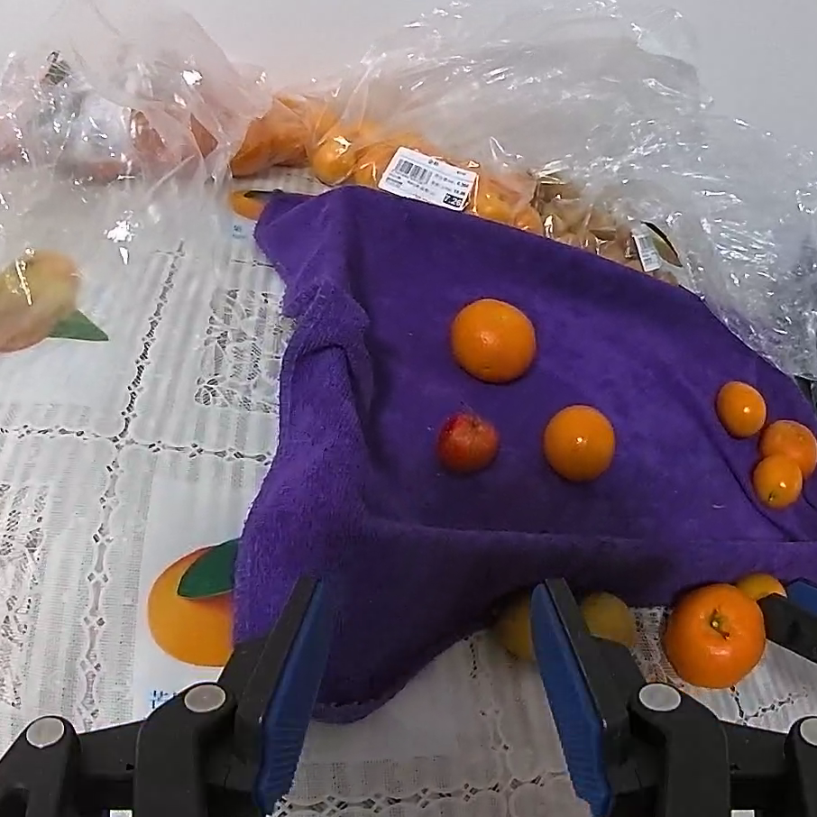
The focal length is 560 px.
Prompt: Does moving the small red fruit at (467, 441) a short way to the right in the image take it farther from the orange at (712, 641)?
Response: No.

Prompt: Coming at the orange at (712, 641) from the same side as the small red fruit at (467, 441): is that the right or left in the camera image?
Response: Left.

